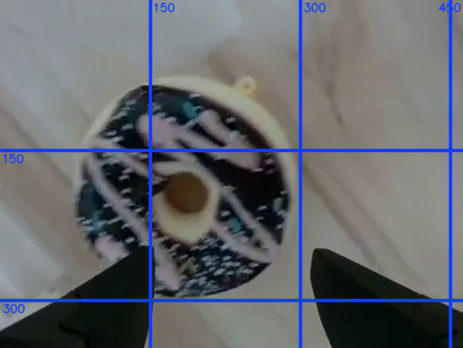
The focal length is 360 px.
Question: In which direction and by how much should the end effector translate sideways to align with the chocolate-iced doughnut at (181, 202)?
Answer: Something like 1.8 centimeters left.

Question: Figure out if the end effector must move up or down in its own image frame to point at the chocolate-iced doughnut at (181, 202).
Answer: Needs to go up.

